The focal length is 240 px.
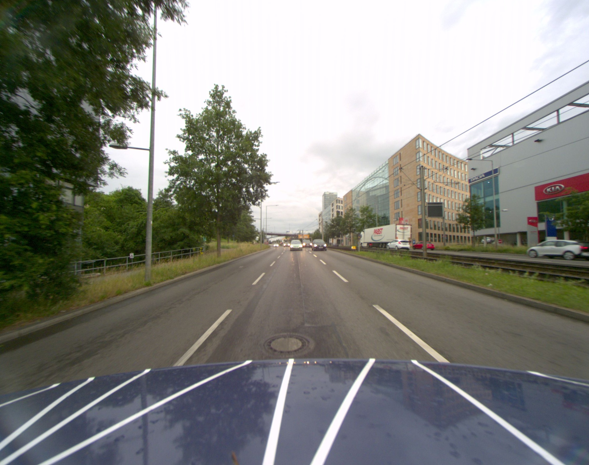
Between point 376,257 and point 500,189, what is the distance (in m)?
38.1

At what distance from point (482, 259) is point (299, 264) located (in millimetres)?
12636

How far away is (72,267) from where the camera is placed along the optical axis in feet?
16.7

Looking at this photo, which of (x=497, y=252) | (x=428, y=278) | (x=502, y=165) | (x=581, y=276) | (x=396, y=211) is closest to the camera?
(x=428, y=278)

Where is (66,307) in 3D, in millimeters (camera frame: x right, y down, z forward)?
(-5175, 1695, 5308)

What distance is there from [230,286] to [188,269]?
3.97m

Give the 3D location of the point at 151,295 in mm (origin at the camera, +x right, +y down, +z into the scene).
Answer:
(-4562, 2017, 7492)

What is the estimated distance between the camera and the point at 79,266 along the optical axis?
5.54 meters

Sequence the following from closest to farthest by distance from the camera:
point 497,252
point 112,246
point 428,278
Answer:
point 428,278
point 497,252
point 112,246

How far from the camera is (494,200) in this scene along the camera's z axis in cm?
2919

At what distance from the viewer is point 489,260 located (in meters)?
15.8

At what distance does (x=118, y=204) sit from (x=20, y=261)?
166 feet

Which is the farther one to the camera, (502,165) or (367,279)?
(502,165)

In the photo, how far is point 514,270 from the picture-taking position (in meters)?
11.3

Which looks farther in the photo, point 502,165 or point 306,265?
point 502,165

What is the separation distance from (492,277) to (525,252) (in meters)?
23.2

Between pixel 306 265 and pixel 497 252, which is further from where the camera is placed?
pixel 497 252

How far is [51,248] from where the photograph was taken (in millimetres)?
4830

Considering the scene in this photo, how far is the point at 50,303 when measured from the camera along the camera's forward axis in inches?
213

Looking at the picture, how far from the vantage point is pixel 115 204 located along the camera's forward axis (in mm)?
40838

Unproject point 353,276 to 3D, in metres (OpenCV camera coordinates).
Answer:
(2.51, 1.88, 10.18)

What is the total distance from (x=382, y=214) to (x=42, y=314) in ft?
221

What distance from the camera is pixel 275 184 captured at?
1909cm
